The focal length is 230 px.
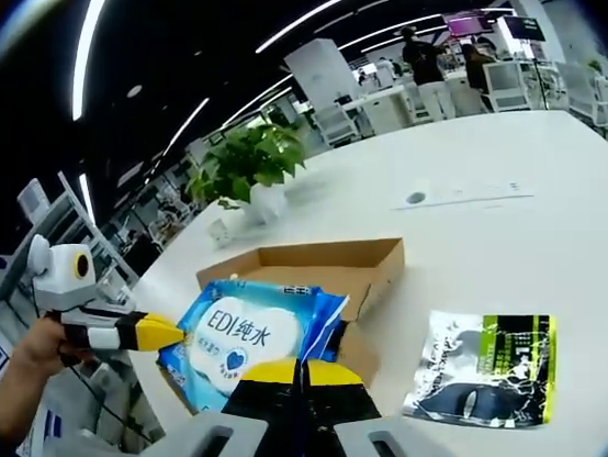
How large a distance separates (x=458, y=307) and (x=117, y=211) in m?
6.68

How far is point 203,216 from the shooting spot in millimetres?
1524

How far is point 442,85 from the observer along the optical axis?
1.87 m

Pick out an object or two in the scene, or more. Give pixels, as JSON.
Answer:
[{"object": "black-and-green foil pouch", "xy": [485, 368]}]

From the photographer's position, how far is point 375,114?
269.4cm

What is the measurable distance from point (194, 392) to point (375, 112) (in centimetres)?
320.6

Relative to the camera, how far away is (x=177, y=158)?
5.29 meters

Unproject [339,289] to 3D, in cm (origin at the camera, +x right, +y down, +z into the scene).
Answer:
(4.4, 7.5, 27.7)

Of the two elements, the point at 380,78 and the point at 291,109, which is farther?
the point at 291,109

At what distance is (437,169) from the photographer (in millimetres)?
478

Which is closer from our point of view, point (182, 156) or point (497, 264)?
point (497, 264)

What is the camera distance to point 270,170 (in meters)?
0.63

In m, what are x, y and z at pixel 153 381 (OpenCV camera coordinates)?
(-0.348, 0.341, 0.361)

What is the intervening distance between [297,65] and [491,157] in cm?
555.6

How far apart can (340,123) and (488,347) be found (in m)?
3.30

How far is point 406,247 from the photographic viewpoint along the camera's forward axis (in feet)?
1.12

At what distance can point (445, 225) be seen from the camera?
1.081 feet

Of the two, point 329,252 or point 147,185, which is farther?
point 147,185
